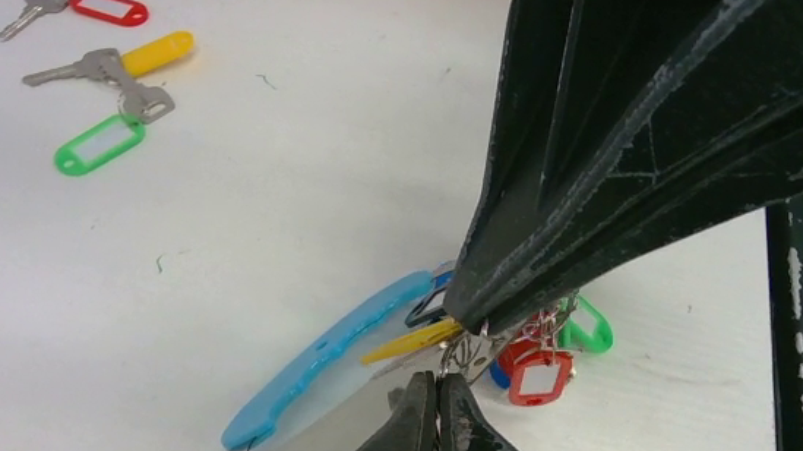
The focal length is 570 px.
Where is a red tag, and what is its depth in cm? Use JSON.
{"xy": [103, 5], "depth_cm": 35.1}
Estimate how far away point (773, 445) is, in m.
0.263
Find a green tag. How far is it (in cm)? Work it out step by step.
Location: (119, 132)
Endpoints: (57, 168), (138, 122)
Apparent size = √((138 − 57)² + (168 − 122)²) = 93 px
Physical size ≈ 4.7 cm
Distance = focal length × physical size / apparent size = 570 × 4.7 / 93 = 28.8 cm
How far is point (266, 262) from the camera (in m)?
0.278
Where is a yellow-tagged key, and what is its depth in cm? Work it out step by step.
Location: (173, 47)
Endpoints: (125, 68), (191, 38)
Apparent size = √((191 − 125)² + (68 − 38)²) = 72 px
Physical size ≈ 4.1 cm
Distance = focal length × physical size / apparent size = 570 × 4.1 / 72 = 32.5 cm
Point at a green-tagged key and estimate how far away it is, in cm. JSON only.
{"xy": [587, 333], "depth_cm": 27.2}
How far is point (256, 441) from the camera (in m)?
0.235
